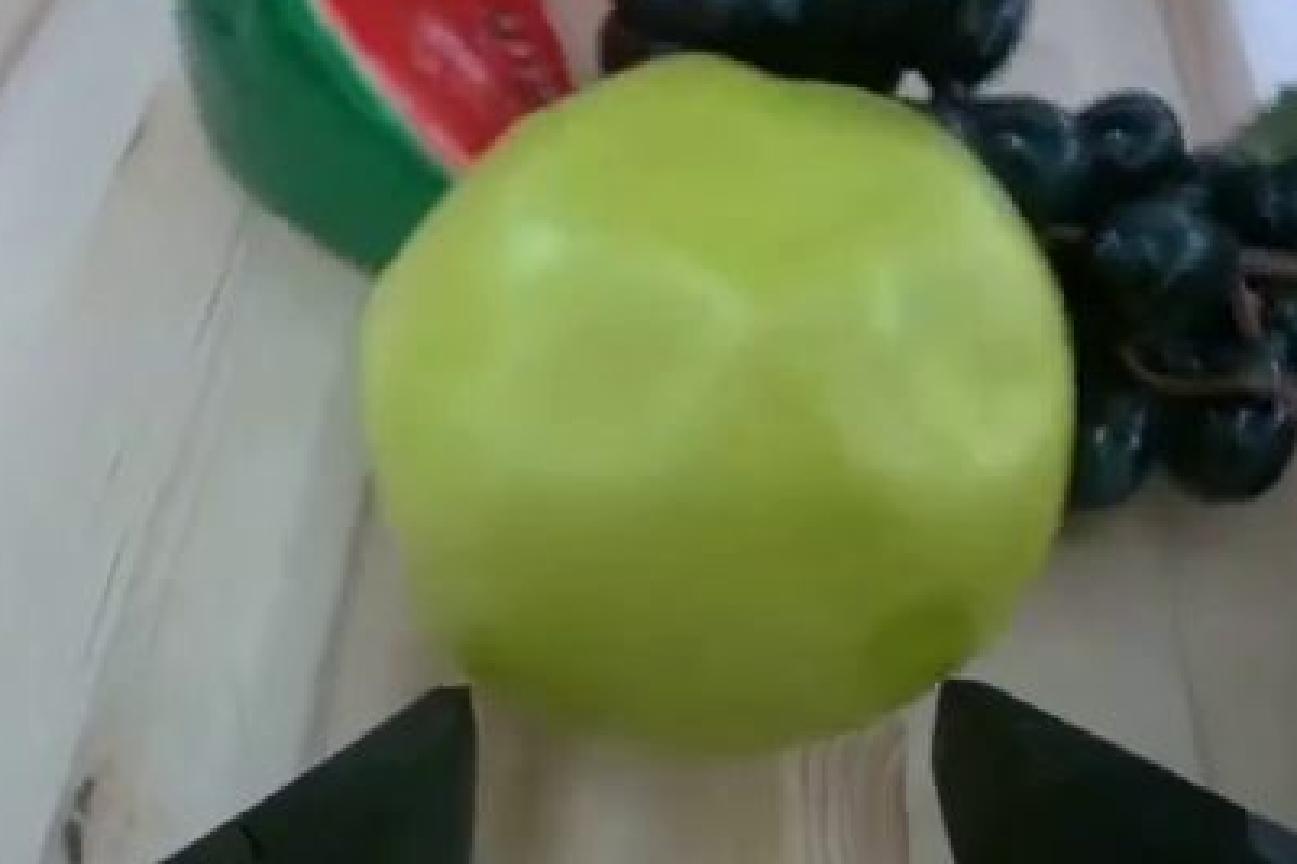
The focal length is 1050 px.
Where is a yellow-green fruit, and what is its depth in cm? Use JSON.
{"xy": [719, 396], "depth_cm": 8.4}
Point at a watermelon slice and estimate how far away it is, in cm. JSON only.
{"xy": [373, 76], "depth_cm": 14.4}
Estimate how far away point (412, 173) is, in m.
0.147
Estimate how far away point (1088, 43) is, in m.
0.227
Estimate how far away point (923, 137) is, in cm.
9.6
